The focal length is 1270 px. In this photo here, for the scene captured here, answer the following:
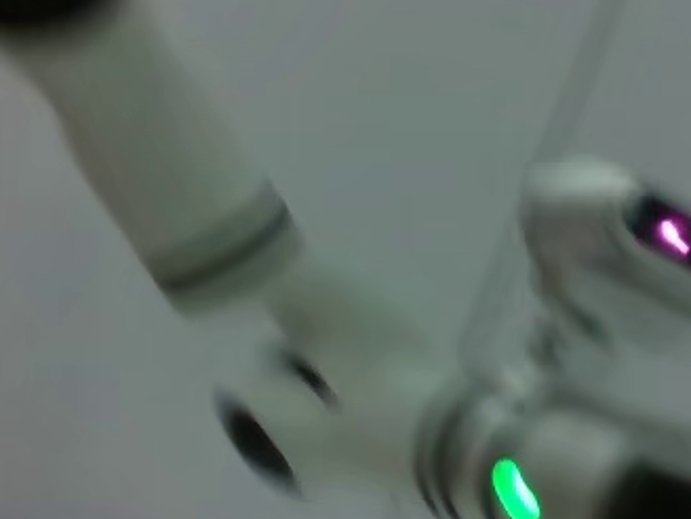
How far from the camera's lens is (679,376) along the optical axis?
29.46 inches

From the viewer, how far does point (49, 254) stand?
2.424ft

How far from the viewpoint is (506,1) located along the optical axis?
73.2 centimetres

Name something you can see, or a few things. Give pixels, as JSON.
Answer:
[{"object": "green light", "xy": [515, 492]}]

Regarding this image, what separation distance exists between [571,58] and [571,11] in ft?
0.08

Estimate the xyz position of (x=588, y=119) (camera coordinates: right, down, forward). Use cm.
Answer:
(14.1, -8.1, 73.7)

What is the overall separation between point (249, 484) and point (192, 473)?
0.03 m

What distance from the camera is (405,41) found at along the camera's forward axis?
2.400 ft

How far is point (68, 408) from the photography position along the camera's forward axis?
0.74 m

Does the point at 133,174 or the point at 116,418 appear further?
the point at 116,418

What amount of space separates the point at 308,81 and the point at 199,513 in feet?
0.85

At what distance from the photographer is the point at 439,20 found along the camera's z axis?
73.1 centimetres

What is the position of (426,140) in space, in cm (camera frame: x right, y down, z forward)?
(4.7, -6.8, 73.6)

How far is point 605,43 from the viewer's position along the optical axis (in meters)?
0.73

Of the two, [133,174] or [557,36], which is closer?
[133,174]

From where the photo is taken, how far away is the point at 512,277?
0.74 metres

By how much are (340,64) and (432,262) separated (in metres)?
0.12
